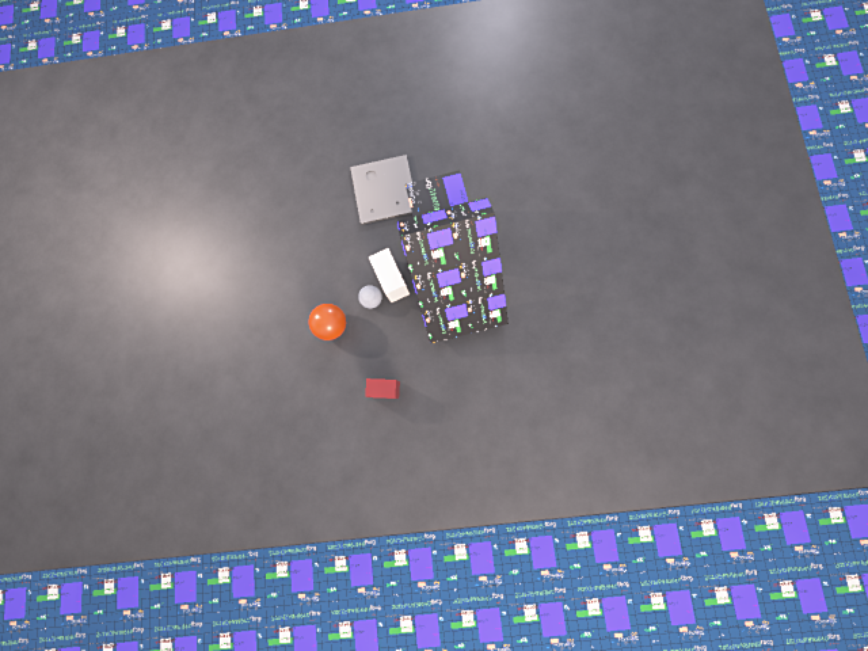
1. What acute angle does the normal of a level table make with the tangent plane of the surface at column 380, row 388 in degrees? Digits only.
90
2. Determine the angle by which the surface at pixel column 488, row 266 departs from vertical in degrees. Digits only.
38
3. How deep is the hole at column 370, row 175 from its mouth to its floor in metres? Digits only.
0.003
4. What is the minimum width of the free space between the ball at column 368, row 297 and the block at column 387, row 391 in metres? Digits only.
0.131
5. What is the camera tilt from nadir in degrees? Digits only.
11
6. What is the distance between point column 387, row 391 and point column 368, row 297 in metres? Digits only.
0.173
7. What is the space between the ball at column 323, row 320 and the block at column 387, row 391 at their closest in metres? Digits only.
0.096
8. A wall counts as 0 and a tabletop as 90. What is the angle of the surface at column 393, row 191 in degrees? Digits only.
90
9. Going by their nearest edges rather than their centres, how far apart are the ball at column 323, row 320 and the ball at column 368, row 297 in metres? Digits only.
0.035
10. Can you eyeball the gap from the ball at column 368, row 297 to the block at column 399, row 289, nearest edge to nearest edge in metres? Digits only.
0.009
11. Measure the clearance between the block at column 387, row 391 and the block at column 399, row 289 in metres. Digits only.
0.148
